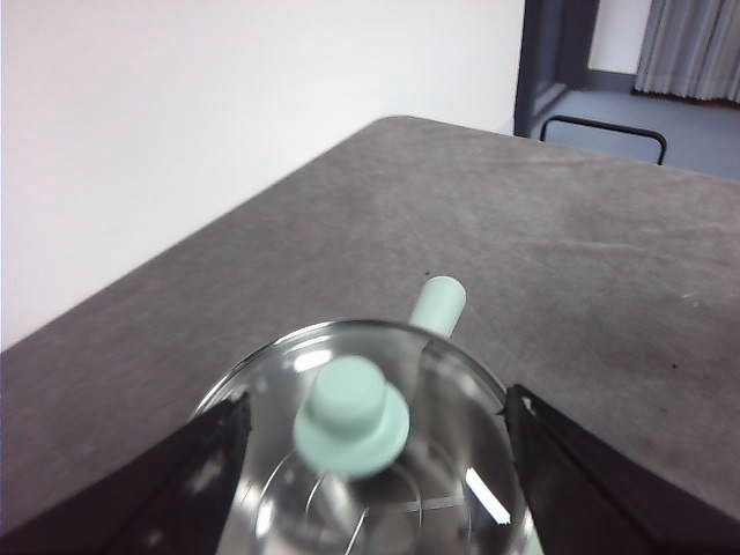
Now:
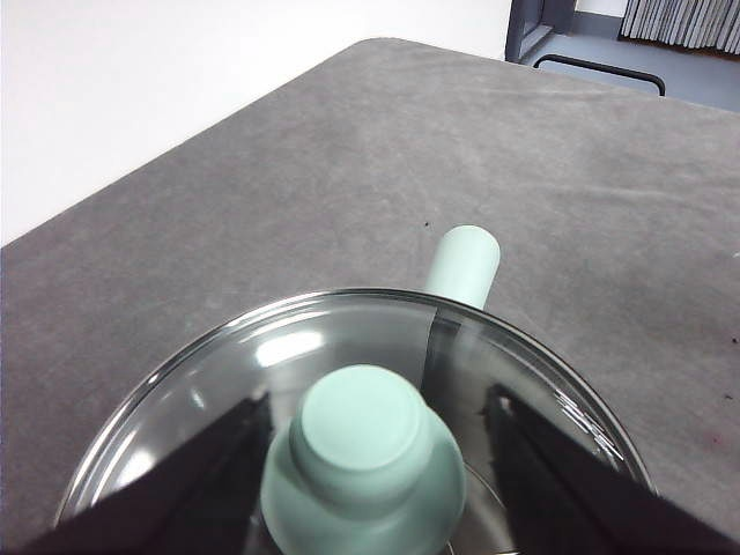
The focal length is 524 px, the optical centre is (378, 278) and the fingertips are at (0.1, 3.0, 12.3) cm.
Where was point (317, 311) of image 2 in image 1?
[332, 336]
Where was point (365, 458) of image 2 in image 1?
[345, 402]
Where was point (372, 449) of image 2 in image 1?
[350, 398]
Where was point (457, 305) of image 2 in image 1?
[424, 331]
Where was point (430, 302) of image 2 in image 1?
[406, 329]
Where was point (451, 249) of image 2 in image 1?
[428, 293]
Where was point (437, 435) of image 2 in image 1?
[389, 396]
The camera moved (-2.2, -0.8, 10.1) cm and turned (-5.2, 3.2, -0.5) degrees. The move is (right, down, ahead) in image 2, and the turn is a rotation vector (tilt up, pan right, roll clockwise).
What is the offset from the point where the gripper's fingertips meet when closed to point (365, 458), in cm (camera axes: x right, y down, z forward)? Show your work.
In image 1: (345, 402)
Lens distortion: small
Without the rotation = (345, 402) rotated by (5.2, -3.2, 0.5) degrees = (315, 353)
Shift in y = 353 - 458 = -105 px
Pixels from centre = 353 - 278 = 75 px
Depth = (focal length * move down - pixels from centre * move ahead) / shift = (524 * (-0.8) - 75 * 10.1) / (-105) = (-419.2 - 757.5) / (-105) = -1176.7 / (-105) = 11.2 cm
Right of the camera = (x - centre x) * depth / focal length = (365 - 378) * 11.2 / 524 = -0.3 cm
Down from the camera = (y - centre y) * depth / focal length = (458 - 278) * 11.2 / 524 = 3.8 cm
Offset = (right, down, depth) - fingertips = (-0.3, 3.8, 11.2) - (0.1, 3.0, 12.3) = (-0.4, 0.8, -1.1) cm
Between the fingers? yes
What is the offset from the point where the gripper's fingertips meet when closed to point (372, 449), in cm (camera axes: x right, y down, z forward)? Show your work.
In image 1: (350, 398)
Lens distortion: small
Without the rotation = (350, 398) rotated by (5.2, -3.2, 0.5) degrees = (320, 349)
Shift in y = 349 - 449 = -100 px
Pixels from centre = 349 - 278 = 71 px
Depth = (focal length * move down - pixels from centre * move ahead) / shift = (524 * (-0.8) - 71 * 10.1) / (-100) = (-419.2 - 717.1) / (-100) = -1136.3 / (-100) = 11.4 cm
Right of the camera = (x - centre x) * depth / focal length = (372 - 378) * 11.4 / 524 = -0.1 cm
Down from the camera = (y - centre y) * depth / focal length = (449 - 278) * 11.4 / 524 = 3.7 cm
Offset = (right, down, depth) - fingertips = (-0.1, 3.7, 11.4) - (0.1, 3.0, 12.3) = (-0.2, 0.7, -0.9) cm
Between the fingers? yes
